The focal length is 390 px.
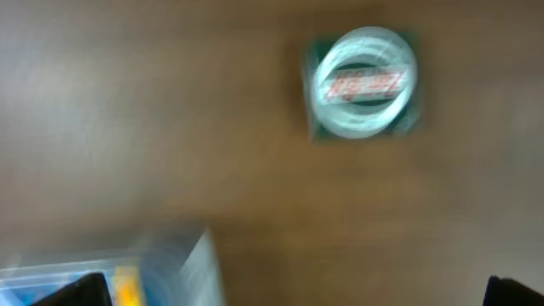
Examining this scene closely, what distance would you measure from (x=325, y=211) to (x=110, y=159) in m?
0.155

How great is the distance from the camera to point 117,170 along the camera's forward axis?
0.283 metres

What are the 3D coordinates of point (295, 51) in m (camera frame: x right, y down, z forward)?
(0.016, -0.068, 0.259)

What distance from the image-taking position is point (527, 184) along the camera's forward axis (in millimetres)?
259

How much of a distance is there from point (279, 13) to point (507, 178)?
0.636 ft

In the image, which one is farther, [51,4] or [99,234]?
[99,234]

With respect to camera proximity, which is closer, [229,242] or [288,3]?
[288,3]

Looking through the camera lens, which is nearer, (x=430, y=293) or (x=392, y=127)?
(x=392, y=127)

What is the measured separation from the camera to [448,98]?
0.255 meters

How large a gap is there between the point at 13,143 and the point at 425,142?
0.938 feet

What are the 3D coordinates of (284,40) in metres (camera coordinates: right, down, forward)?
(0.009, -0.075, 0.259)

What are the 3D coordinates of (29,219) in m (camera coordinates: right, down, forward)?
(-0.173, 0.048, 0.294)

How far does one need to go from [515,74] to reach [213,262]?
0.248m

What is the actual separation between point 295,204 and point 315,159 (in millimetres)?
35

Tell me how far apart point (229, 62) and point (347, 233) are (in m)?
0.144

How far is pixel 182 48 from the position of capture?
0.874 ft

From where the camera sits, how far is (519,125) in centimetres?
25.3

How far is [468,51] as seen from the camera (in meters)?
0.249

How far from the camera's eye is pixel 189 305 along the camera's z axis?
23.5cm

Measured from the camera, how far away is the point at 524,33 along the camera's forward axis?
0.244 metres

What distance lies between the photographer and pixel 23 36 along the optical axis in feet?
0.902
